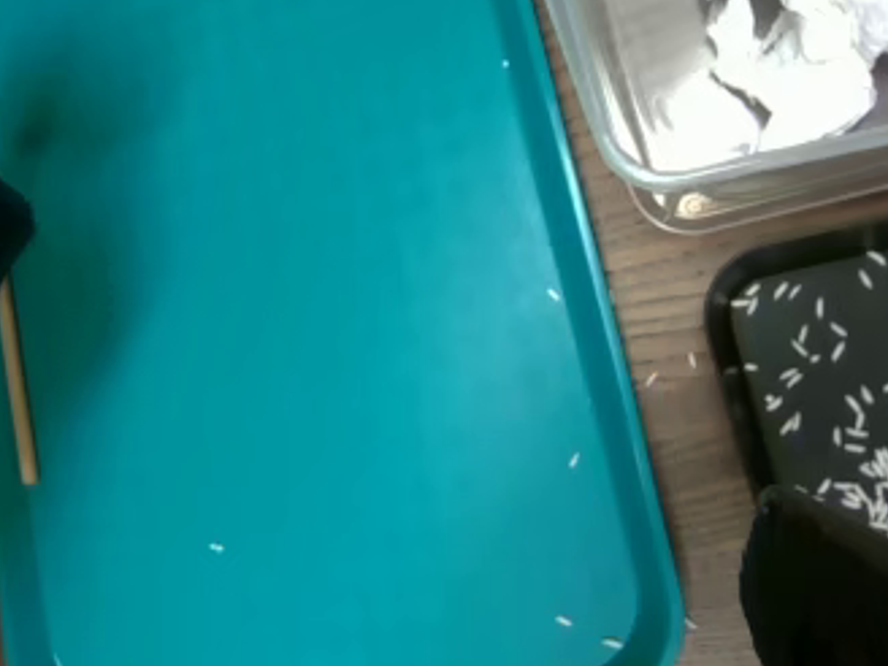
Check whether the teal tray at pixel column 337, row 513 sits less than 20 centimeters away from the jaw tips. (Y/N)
N
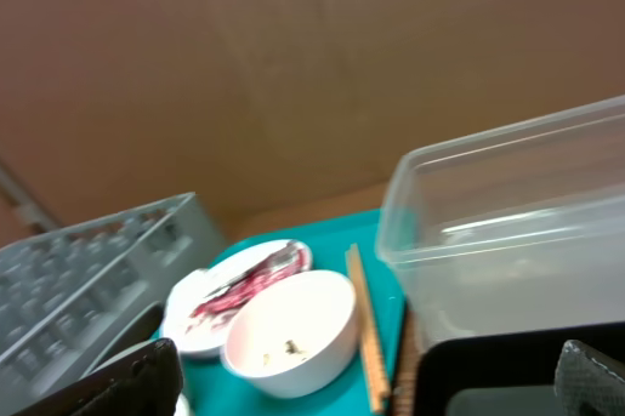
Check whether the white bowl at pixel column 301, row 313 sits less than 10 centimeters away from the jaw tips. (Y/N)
N
